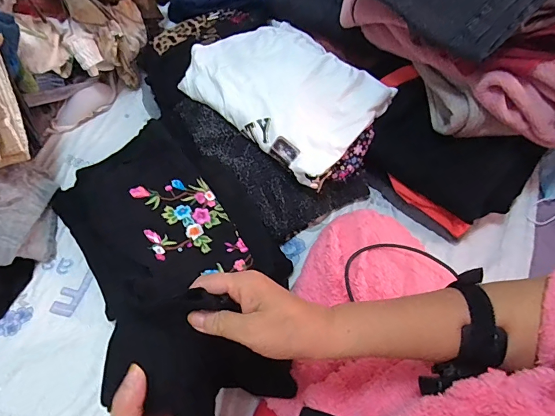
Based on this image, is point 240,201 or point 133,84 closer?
point 240,201

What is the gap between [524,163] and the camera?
64.0cm

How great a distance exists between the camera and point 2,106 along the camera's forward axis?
0.590 m

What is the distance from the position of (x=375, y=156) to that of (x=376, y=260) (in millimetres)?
251

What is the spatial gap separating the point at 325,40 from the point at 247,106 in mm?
238

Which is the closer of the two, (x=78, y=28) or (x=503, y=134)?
(x=503, y=134)

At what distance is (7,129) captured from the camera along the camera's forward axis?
0.594 metres

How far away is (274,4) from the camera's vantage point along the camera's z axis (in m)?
0.770

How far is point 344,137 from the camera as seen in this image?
2.059 ft

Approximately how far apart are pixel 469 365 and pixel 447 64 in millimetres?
440

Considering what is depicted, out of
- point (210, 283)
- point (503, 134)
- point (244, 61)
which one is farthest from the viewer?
point (244, 61)

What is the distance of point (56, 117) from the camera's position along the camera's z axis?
75.3 centimetres

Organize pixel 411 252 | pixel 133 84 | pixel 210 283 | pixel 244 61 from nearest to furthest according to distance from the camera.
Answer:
pixel 210 283 < pixel 411 252 < pixel 244 61 < pixel 133 84

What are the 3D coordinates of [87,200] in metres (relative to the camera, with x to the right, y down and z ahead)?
(-0.304, -0.011, 0.619)

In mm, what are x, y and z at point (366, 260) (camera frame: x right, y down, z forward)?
(118, 70, 514)

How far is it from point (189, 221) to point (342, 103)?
0.310 m

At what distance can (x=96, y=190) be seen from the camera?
615mm

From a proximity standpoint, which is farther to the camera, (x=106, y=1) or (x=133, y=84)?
(x=133, y=84)

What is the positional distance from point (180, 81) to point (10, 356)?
1.708 ft

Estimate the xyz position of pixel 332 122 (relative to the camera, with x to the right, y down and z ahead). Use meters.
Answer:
(0.089, -0.137, 0.627)

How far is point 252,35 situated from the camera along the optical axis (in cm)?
71.3

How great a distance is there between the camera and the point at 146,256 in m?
0.571

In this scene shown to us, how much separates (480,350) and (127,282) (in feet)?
1.478
